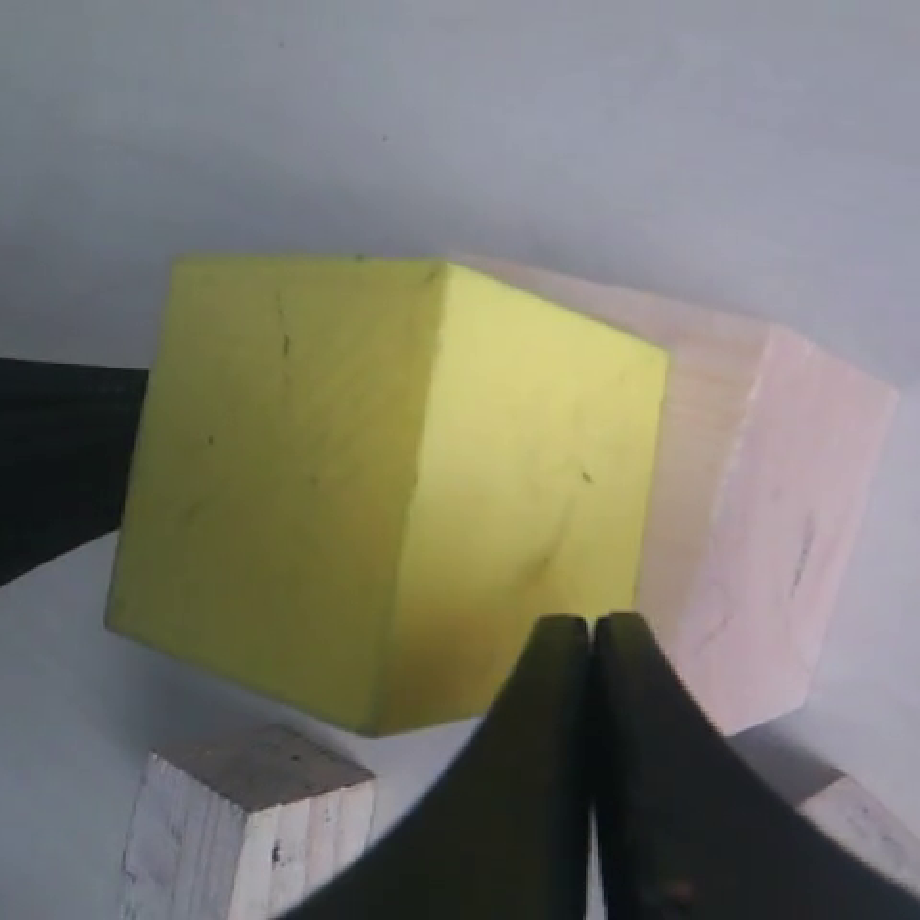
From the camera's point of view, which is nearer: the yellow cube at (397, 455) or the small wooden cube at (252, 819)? The yellow cube is closest.
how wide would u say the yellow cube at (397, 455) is About 0.082 meters across.
